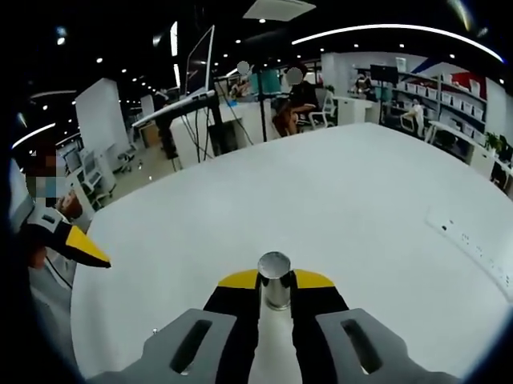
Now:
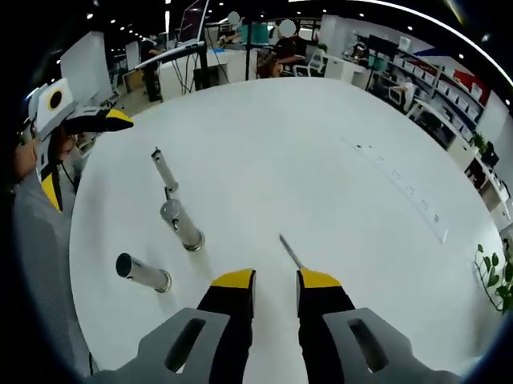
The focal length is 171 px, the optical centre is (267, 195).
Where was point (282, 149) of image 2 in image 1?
[369, 276]
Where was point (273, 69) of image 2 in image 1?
[289, 120]
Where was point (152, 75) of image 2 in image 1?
[167, 131]
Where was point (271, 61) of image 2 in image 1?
[285, 110]
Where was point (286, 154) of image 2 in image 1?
[377, 286]
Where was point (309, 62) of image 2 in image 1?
[323, 107]
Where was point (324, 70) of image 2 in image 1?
[336, 112]
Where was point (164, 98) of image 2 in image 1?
[180, 157]
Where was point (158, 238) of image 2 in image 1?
out of view
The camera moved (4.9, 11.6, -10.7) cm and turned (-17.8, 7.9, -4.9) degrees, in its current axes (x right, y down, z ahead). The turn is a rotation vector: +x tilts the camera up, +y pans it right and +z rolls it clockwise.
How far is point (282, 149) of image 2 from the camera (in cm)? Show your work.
Match in image 1: (369, 276)
Lens distortion: too large to triangulate
Depth by eye: about 26.8 cm
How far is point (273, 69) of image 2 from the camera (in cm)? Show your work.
Match in image 1: (289, 120)
Lens distortion: too large to triangulate
Depth by eye: about 156.1 cm
